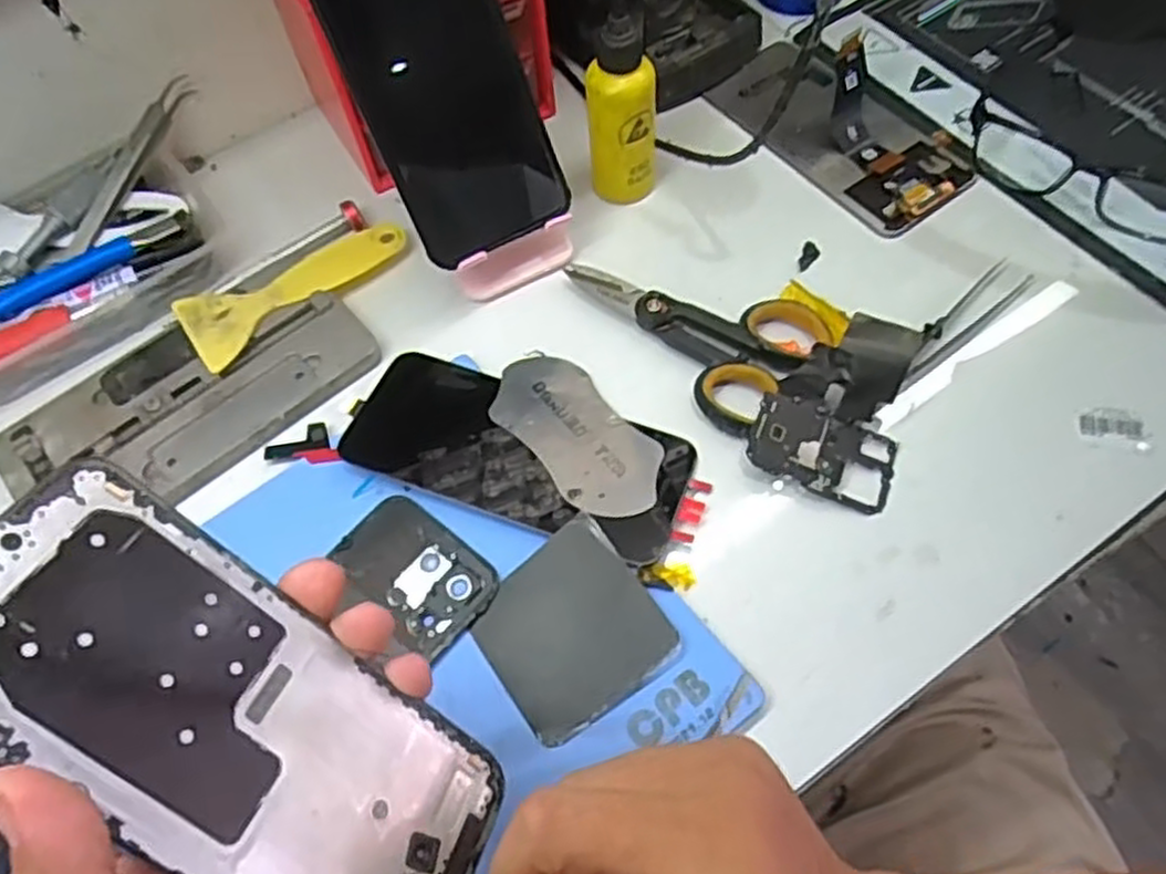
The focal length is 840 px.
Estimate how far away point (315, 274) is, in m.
0.448
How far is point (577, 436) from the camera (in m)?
0.401
